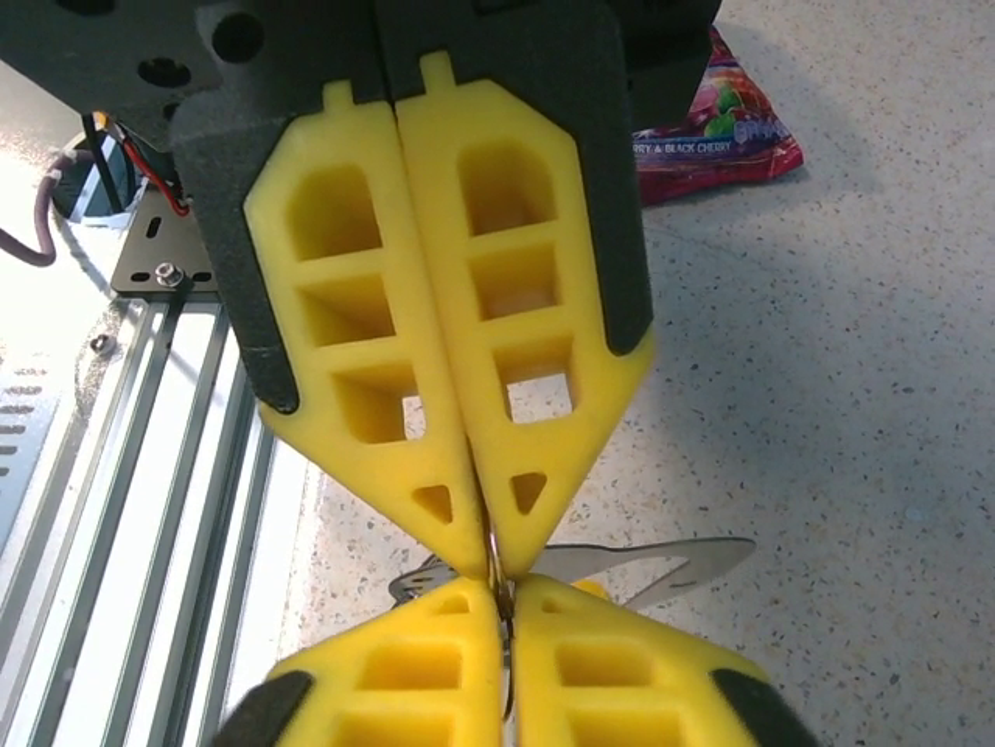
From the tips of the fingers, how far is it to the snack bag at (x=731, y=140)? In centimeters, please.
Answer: ~33.2 centimeters
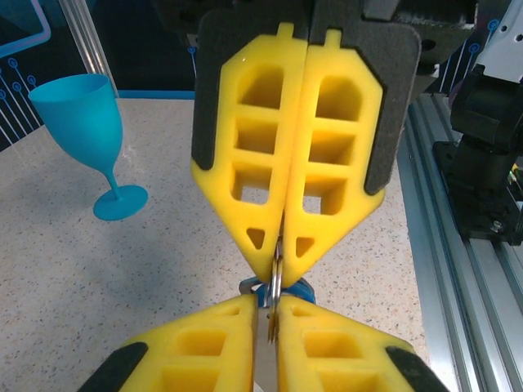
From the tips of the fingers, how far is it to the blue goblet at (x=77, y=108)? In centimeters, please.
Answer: ~31.7 centimeters
